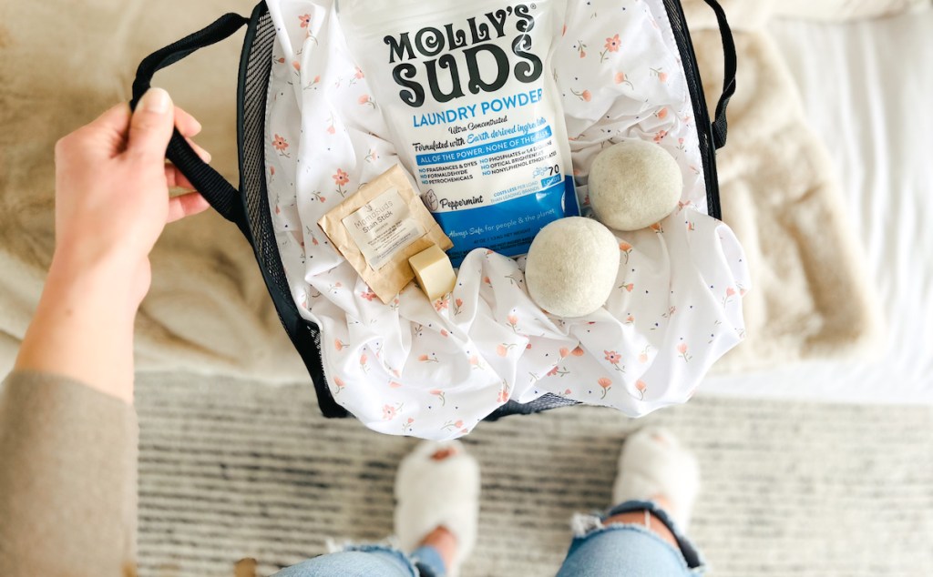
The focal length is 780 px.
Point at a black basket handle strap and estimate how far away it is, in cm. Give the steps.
Pixel: (179, 142)
Edge pixels: (182, 39), (223, 217)
Size in pixels = √((223 - 182)² + (217 - 39)²) = 183 px
Physical size ≈ 12.2 cm
Distance from the camera = focal length × physical size / size in pixels = 780 × 12.2 / 183 = 52.0 cm
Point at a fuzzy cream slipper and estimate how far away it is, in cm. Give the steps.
Pixel: (658, 472)
Edge pixels: (626, 439), (692, 511)
Size in pixels = √((692 - 626)² + (511 - 439)²) = 98 px
Physical size ≈ 10.7 cm
Distance from the camera = focal length × physical size / size in pixels = 780 × 10.7 / 98 = 85.2 cm
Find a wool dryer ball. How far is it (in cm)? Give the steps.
Pixel: (572, 267)
Edge pixels: (551, 313), (593, 220)
Size in pixels = √((593 - 551)² + (313 - 220)²) = 102 px
Physical size ≈ 7.4 cm
Distance from the camera = focal length × physical size / size in pixels = 780 × 7.4 / 102 = 56.6 cm
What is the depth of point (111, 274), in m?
0.476
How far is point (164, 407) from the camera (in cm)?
86.9
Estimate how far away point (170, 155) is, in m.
0.514
